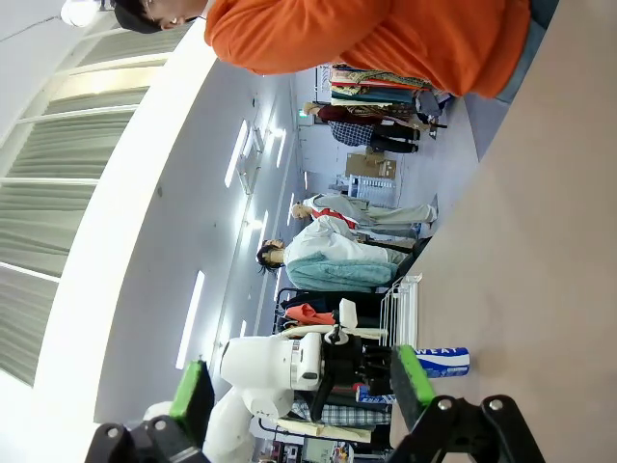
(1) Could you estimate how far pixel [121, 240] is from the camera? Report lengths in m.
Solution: 2.126 metres
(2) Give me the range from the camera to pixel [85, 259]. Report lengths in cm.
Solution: 203.9 centimetres
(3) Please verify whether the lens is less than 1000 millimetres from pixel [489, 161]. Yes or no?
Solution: yes
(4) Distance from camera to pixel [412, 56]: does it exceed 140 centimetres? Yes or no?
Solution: no
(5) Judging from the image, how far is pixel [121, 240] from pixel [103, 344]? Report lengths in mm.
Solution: 707 millimetres
